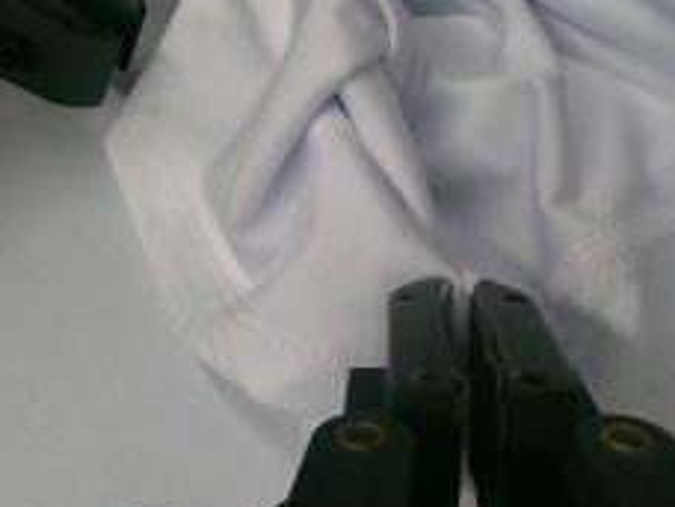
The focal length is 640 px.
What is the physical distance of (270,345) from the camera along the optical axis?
115 mm

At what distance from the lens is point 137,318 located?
0.164 meters

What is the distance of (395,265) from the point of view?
0.350 ft

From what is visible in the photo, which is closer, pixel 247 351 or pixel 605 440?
pixel 605 440

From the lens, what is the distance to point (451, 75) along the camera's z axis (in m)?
0.133

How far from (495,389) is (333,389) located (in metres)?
0.038

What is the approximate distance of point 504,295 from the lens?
0.093 metres

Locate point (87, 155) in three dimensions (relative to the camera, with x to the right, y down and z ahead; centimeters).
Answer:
(-7.3, -2.8, 19.7)

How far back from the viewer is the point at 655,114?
0.361 feet

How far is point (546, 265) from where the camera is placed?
10.2 centimetres

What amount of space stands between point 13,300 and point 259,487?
0.100 m

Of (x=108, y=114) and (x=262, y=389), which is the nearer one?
(x=262, y=389)

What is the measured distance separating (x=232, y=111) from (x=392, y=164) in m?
0.057

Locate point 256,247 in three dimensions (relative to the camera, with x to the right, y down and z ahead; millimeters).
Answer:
(-16, -1, 134)

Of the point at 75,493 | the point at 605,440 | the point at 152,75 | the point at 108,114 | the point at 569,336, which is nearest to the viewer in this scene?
the point at 605,440

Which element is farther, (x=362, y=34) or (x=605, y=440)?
(x=362, y=34)

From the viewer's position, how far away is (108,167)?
0.626 feet

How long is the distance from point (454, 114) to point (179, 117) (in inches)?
2.93

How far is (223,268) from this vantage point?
140mm

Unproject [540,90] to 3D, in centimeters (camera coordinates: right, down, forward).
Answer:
(3.7, -2.9, 11.4)

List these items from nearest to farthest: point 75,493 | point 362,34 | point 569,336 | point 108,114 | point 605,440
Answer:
point 605,440, point 569,336, point 362,34, point 75,493, point 108,114

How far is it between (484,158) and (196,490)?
0.091 meters

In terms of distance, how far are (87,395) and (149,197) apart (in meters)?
0.051
